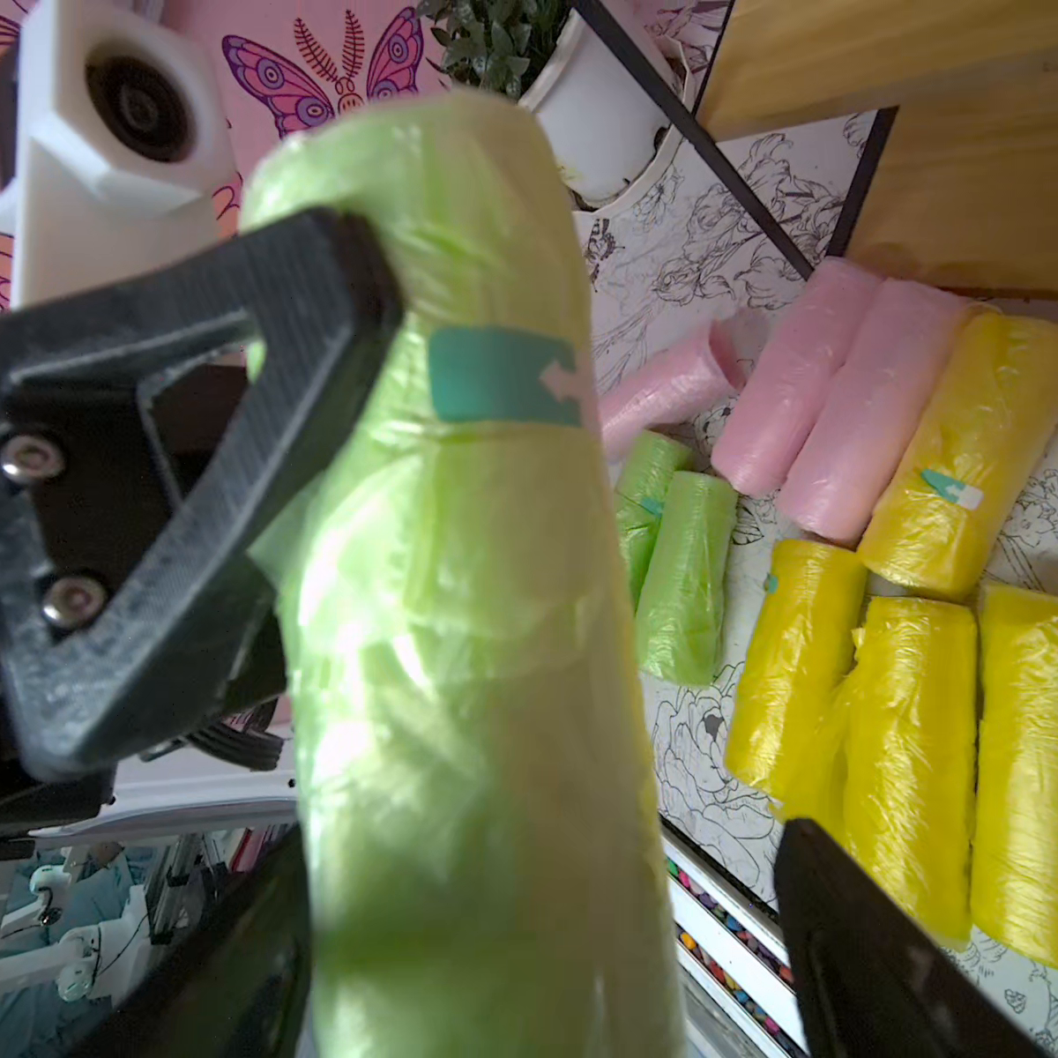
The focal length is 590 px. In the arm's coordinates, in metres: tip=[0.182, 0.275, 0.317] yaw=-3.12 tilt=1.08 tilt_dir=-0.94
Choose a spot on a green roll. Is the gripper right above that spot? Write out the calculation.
Green roll: at (679, 614)
Where the gripper would land: (988, 791)
Offset right in the picture ~ -0.151 m
Offset up in the picture ~ 0.095 m
Picture right, in the arm's axes = (cos(yaw), sin(yaw)) = (cos(-3.12), sin(-3.12)) = (-1.000, -0.022)
Picture up, in the arm's axes = (-sin(yaw), cos(yaw)) = (0.022, -1.000)
Move = offset right * picture right + offset up * picture up = -0.151 * (-1.000, -0.022) + 0.095 * (0.022, -1.000) = (0.153, -0.092) m
Target = tip + move = (0.182, 0.275) + (0.153, -0.092) = (0.335, 0.183) m
Length of the move = sqrt(0.153**2 + (-0.092)**2) = 0.179 m
Lined up (within 0.02 m)? 0.179 >= 0.02, so no
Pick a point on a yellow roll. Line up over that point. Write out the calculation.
Yellow roll: at (1054, 644)
Where the gripper would land: (988, 791)
Offset right in the picture ~ 0.037 m
Offset up in the picture ~ 0.056 m
Picture right, in the arm's axes = (cos(yaw), sin(yaw)) = (cos(-3.12), sin(-3.12)) = (-1.000, -0.022)
Picture up, in the arm's axes = (-sin(yaw), cos(yaw)) = (0.022, -1.000)
Move = offset right * picture right + offset up * picture up = 0.037 * (-1.000, -0.022) + 0.056 * (0.022, -1.000) = (-0.036, -0.057) m
Target = tip + move = (0.182, 0.275) + (-0.036, -0.057) = (0.146, 0.218) m
Length of the move = sqrt((-0.036)**2 + (-0.057)**2) = 0.067 m
Lined up before the move (within 0.02 m)? 0.067 >= 0.02, so no
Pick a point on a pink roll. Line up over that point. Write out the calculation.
Pink roll: at (767, 428)
Where the gripper would land: (988, 791)
Offset right in the picture ~ -0.077 m
Offset up in the picture ~ 0.199 m
Picture right, in the arm's axes = (cos(yaw), sin(yaw)) = (cos(-3.12), sin(-3.12)) = (-1.000, -0.022)
Picture up, in the arm's axes = (-sin(yaw), cos(yaw)) = (0.022, -1.000)
Move = offset right * picture right + offset up * picture up = -0.077 * (-1.000, -0.022) + 0.199 * (0.022, -1.000) = (0.081, -0.197) m
Target = tip + move = (0.182, 0.275) + (0.081, -0.197) = (0.263, 0.078) m
Length of the move = sqrt(0.081**2 + (-0.197)**2) = 0.213 m
Lined up before the move (within 0.02 m)? 0.213 >= 0.02, so no
